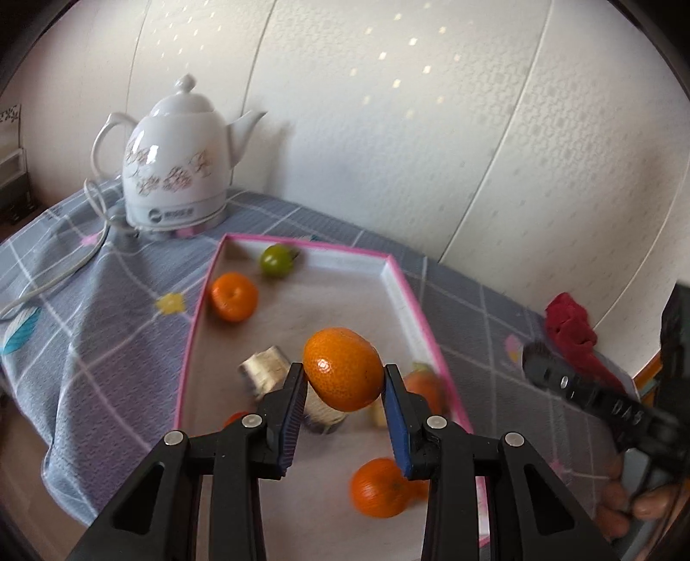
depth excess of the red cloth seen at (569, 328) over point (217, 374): 11 centimetres
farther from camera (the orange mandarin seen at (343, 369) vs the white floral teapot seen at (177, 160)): the white floral teapot
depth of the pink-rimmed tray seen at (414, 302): 25 centimetres
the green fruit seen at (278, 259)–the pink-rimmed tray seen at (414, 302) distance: 14 centimetres
